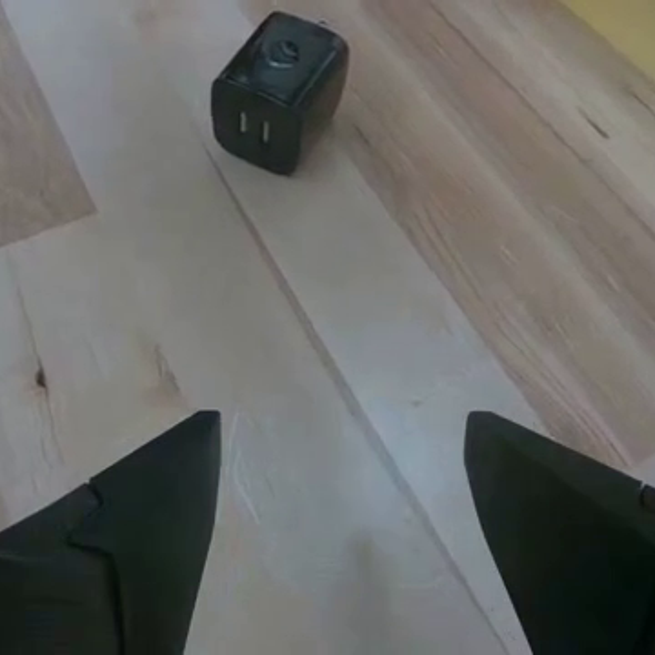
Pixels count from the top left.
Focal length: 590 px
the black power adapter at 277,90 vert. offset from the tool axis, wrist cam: up 6.1 cm
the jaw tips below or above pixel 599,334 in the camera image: below
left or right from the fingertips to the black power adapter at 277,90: left
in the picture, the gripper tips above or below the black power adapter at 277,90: below
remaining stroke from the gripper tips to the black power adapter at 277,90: 9.7 cm
